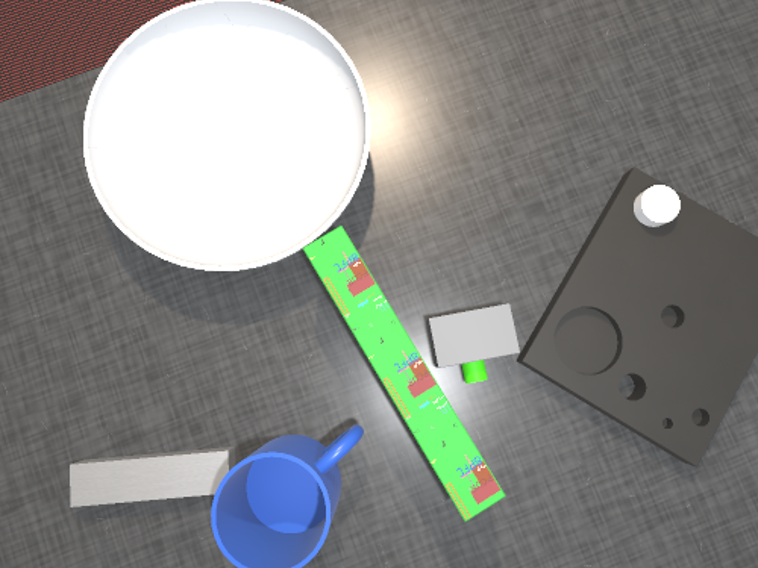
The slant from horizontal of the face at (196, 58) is 36°.
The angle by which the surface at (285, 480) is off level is 0°.
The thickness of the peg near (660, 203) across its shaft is 3.0 centimetres.
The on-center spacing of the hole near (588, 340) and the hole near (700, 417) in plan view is 10.2 centimetres.
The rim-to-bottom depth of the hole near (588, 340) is 0.9 centimetres.
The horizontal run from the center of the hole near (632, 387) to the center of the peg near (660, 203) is 14.3 centimetres.
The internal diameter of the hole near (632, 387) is 2.1 centimetres.
